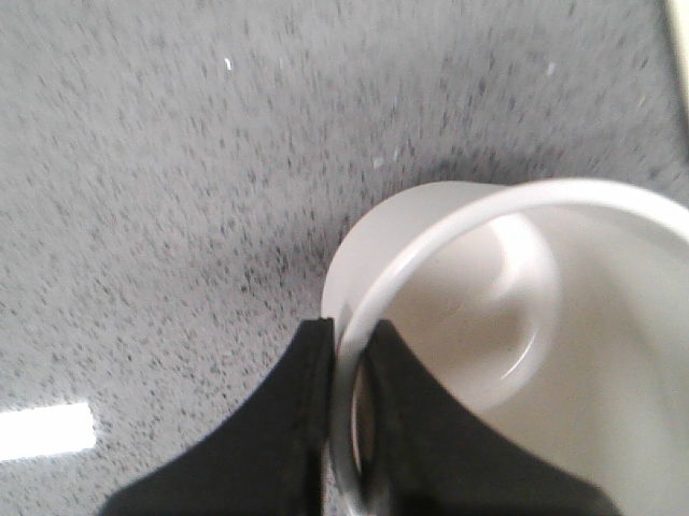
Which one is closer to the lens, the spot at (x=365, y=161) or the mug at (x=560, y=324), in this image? The mug at (x=560, y=324).
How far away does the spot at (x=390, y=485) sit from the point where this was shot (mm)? 68mm.
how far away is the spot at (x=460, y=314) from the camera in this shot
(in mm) 197mm.
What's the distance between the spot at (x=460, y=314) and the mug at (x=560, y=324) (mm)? 34mm.
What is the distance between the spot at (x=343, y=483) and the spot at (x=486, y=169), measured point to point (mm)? 151mm.
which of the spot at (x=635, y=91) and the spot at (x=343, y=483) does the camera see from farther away The spot at (x=635, y=91).
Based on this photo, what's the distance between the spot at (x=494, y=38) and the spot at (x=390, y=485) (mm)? 201mm.
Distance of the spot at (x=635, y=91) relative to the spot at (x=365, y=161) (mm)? 112mm.
